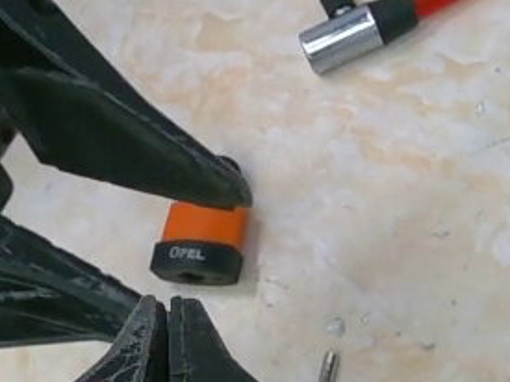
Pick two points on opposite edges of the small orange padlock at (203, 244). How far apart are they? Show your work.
Physical size ≈ 4.3 cm
Edge pixels: (163, 239), (244, 249)
Size in the image = √((244 − 163)² + (249 − 239)²) = 82 px
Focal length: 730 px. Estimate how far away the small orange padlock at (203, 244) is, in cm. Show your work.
Depth = focal length × physical size ÷ size in the image = 730 × 4.3 ÷ 82 = 38.3 cm
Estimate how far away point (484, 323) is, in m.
0.319
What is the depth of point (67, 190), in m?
0.453
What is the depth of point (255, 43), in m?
0.434
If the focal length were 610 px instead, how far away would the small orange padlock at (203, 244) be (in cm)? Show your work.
Depth = focal length × physical size ÷ size in the image = 610 × 4.3 ÷ 82 = 32.0 cm
